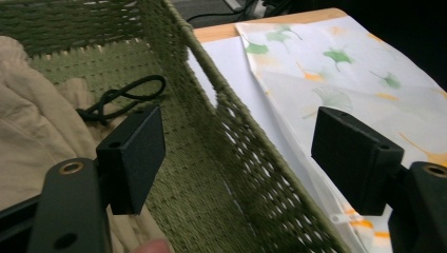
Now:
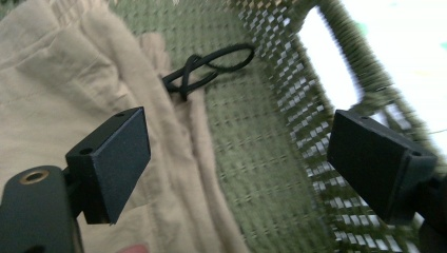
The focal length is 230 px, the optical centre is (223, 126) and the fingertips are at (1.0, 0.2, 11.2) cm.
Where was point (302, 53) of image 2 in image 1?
[190, 75]
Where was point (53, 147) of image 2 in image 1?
out of view
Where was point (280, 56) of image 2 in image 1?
[182, 80]
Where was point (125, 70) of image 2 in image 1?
[45, 107]
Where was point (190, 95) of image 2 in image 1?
[113, 120]
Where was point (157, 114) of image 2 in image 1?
[75, 136]
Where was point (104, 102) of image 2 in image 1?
[29, 133]
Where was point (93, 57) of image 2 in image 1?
[15, 101]
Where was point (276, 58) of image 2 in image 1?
[181, 83]
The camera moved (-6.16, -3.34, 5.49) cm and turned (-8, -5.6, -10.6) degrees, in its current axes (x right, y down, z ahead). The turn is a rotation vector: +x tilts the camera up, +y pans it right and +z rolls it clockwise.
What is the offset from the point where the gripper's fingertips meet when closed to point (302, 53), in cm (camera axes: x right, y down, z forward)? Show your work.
In image 1: (190, 75)
Lens distortion: small
Corrected for the turn = (190, 75) rotated by (8, 5.6, 10.6) degrees = (225, 37)
Shift in x = 225 − 302 = -77 px
Pixels from centre = 225 − 223 = 2 px
Depth = (focal length × move right − pixels from centre × move ahead) / shift = (230 × (-6.16) − 2 × 5.49) / (-77) = (-1416.8 − 10.98) / (-77) = -1427.78 / (-77) = 18.5 cm
Right of the camera = (x − centre x) × depth / focal length = (302 − 223) × 18.5 / 230 = 6.4 cm
Down from the camera = (y − centre y) × depth / focal length = (53 − 126) × 18.5 / 230 = -5.9 cm
From the fingertips = (right, down, depth) − fingertips = (6.4, -5.9, 18.5) − (1.0, 0.2, 11.2) = (5.4, -6.1, 7.3) cm
Would closing now pinch that exact spot? no
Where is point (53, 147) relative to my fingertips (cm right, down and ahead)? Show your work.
In image 1: out of view, so can't triangulate
Estimated depth ≈ 14.9 cm
Right of the camera ≈ -11.2 cm
Down from the camera ≈ 1.3 cm
From the fingertips = (right, down, depth) − fingertips = (-11.2, 1.3, 14.9) − (1.0, 0.2, 11.2) = (-12.2, 1.1, 3.7) cm
Would closing now pinch that exact spot? no
